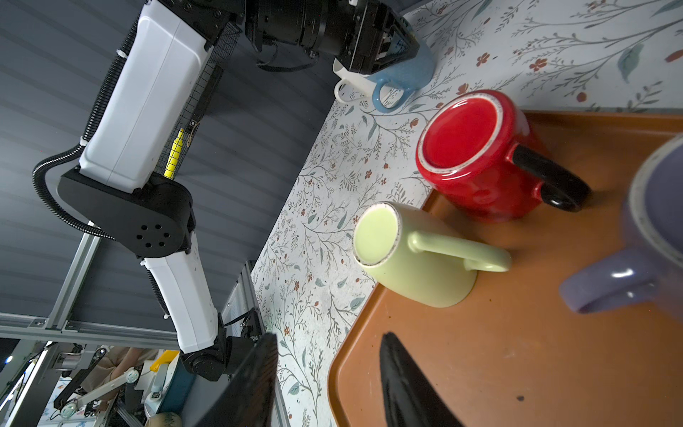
Compared with pixel column 178, row 225, is pixel column 419, row 110 closer to the camera?
nope
Work out how far pixel column 244, row 113 is from the camera's viewpoint. Tell me briefly.
It's 0.639 m away.
For pixel column 494, row 180 and pixel column 210, row 356, whose distance to the camera is larger? Tell me briefly.
Looks like pixel column 210, row 356.
As seen in the photo, which lies farther from the camera: pixel column 537, row 334 or pixel column 261, row 184? Tell me briefly.
Probably pixel column 261, row 184.
What distance separates pixel column 261, row 184 from pixel column 537, row 334? Tell me briefly.
Roughly 0.665 m in a straight line.
distance pixel column 210, row 356 and pixel column 419, row 110
Tell me briefly.
Roughly 0.530 m.
